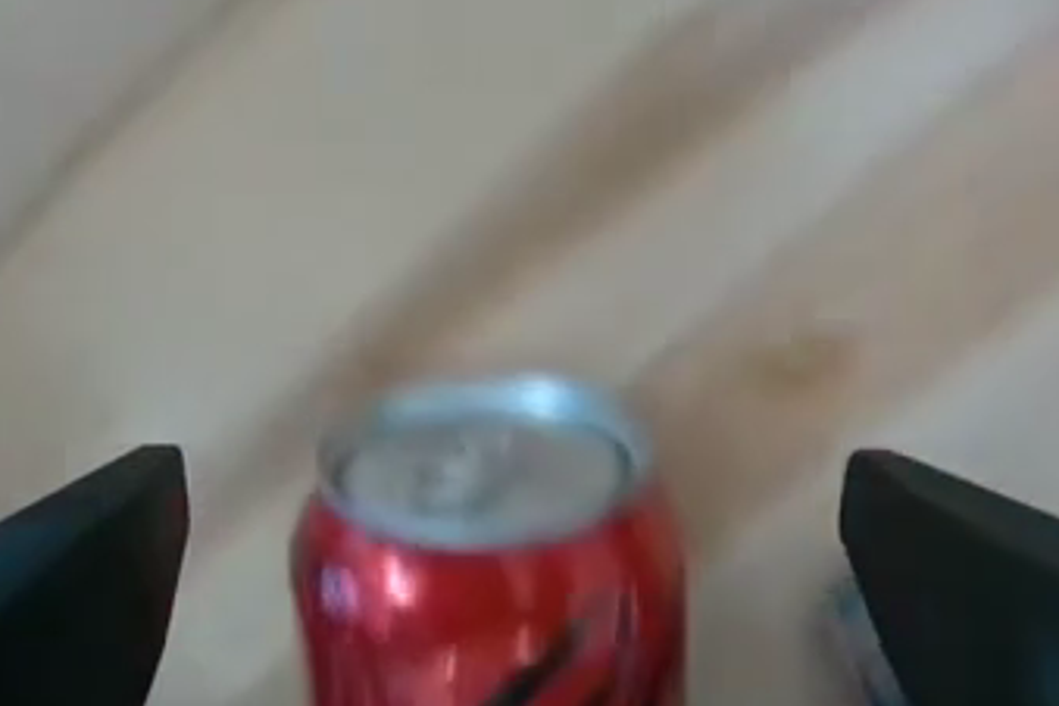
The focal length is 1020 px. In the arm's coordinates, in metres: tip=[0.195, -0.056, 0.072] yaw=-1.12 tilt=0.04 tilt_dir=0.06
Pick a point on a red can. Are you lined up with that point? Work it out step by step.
Red can: pixel (488, 566)
Spot straight below the gripper: (473, 277)
Offset right in the picture ≈ -0.001 m
Offset up in the picture ≈ -0.024 m
Picture right, in the arm's axes = (cos(yaw), sin(yaw)) = (cos(-1.12), sin(-1.12)) = (0.436, -0.900)
Picture up, in the arm's axes = (-sin(yaw), cos(yaw)) = (0.900, 0.436)
Move = offset right · picture right + offset up · picture up = -0.001 · (0.436, -0.900) + (-0.024) · (0.900, 0.436) = (-0.022, -0.010) m
Goal = tip + move = (0.195, -0.056) + (-0.022, -0.010) = (0.173, -0.066) m
Distance to move = √((-0.022)² + (-0.010)²) = 0.024 m
Lined up (within 0.02 m)? 0.024 ≥ 0.02, so no
